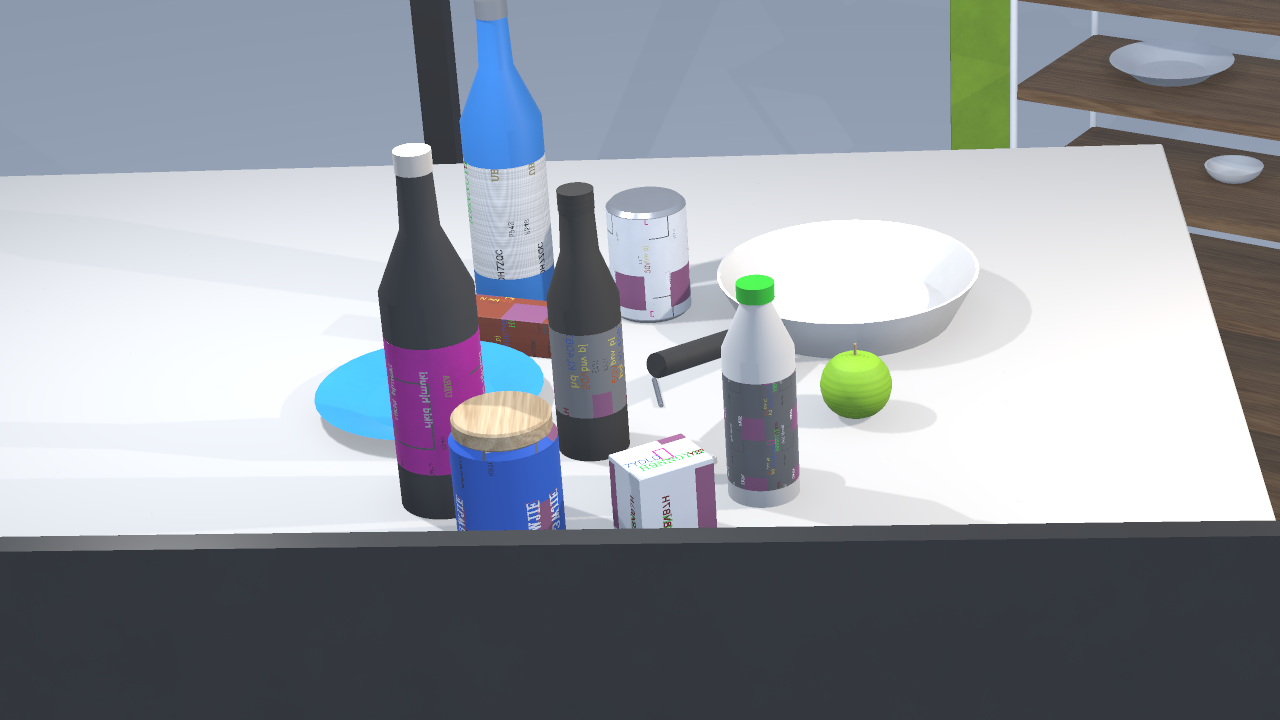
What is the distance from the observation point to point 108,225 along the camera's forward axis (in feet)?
8.589

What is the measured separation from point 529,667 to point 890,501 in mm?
434

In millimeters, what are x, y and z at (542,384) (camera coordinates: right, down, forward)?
(-85, 21, 2169)

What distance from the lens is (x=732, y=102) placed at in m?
5.172

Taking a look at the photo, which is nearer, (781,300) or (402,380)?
(402,380)

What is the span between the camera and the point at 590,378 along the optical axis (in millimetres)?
2034

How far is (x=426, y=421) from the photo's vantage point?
1955 mm

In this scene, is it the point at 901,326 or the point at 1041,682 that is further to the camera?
the point at 901,326

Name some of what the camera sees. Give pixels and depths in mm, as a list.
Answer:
- jar [506,464]: 1864 mm
- bottle [760,400]: 1936 mm

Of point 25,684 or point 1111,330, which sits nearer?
point 25,684

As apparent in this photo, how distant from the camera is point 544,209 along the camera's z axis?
2.314 meters

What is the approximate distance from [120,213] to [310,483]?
698 mm

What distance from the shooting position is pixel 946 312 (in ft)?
7.273

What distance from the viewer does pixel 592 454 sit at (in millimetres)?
2064

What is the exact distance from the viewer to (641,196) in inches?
90.58

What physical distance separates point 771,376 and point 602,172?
784 mm

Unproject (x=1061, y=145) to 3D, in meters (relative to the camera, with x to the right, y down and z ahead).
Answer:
(0.818, -0.416, 4.832)

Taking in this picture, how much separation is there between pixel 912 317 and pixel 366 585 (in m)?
0.719
